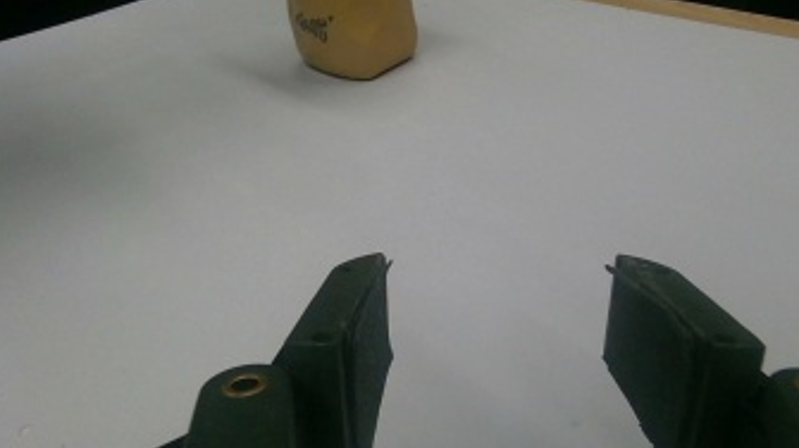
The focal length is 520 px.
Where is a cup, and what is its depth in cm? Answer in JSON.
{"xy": [351, 29], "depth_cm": 30.7}
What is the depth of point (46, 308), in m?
0.205
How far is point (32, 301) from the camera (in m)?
0.209
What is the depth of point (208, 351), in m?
0.185
